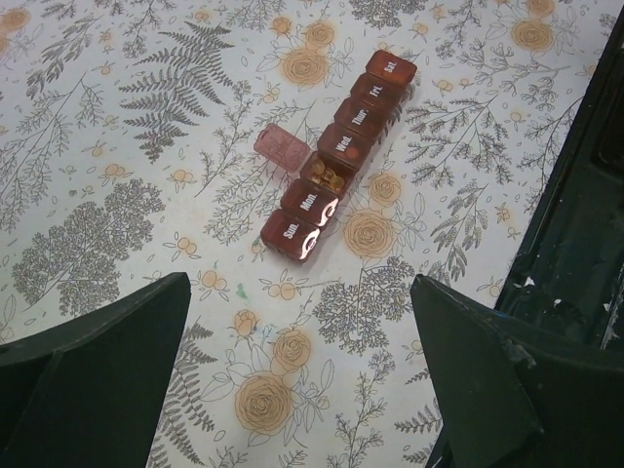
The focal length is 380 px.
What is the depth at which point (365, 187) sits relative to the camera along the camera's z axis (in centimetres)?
31.4

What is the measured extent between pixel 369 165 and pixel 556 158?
0.520 feet

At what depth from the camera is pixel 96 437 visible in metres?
0.084

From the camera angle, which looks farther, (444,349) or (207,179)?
(207,179)

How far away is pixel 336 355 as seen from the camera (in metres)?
0.273

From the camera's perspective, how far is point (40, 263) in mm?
300

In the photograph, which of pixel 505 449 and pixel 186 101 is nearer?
pixel 505 449

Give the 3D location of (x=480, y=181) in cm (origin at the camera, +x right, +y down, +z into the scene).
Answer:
(14.5, -4.6, 31.4)

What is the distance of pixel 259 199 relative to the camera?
0.313 meters

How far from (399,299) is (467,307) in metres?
0.183

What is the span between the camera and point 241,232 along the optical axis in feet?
0.999

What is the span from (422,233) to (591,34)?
267 mm

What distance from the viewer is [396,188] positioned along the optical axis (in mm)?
313

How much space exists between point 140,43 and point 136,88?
0.174 ft

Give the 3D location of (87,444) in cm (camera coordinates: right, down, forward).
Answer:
(-4.7, 4.4, 8.1)

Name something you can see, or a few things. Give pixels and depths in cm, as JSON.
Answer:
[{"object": "strip", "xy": [342, 151], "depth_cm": 29.9}]

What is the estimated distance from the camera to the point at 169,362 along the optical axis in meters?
0.129
